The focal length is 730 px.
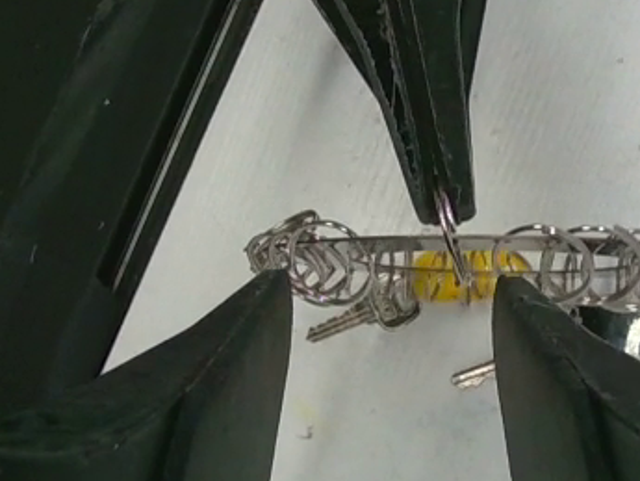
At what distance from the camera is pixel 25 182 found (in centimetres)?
39.5

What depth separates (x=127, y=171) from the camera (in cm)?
37.7

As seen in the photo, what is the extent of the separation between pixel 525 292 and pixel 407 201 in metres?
0.20

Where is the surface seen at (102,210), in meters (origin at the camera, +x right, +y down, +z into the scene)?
(-0.107, -0.015, 0.379)

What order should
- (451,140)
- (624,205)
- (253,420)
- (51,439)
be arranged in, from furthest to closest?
1. (624,205)
2. (451,140)
3. (253,420)
4. (51,439)

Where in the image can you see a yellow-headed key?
[448, 279]

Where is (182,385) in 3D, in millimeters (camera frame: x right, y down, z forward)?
(-16, 17, 91)

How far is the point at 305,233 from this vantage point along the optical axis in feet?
0.62

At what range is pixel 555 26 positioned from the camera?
1.021 ft

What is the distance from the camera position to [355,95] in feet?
1.11

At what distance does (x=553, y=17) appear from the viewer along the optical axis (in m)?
0.31

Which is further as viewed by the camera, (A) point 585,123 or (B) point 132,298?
(B) point 132,298

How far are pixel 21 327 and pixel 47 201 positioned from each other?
0.06 metres

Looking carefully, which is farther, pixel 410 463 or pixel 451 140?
pixel 410 463

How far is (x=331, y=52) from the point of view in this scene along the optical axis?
347 millimetres

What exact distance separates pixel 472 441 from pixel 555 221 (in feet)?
0.32

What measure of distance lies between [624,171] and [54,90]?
0.950ft

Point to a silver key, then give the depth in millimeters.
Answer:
[349,320], 327 millimeters

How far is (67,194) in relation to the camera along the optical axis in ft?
1.27
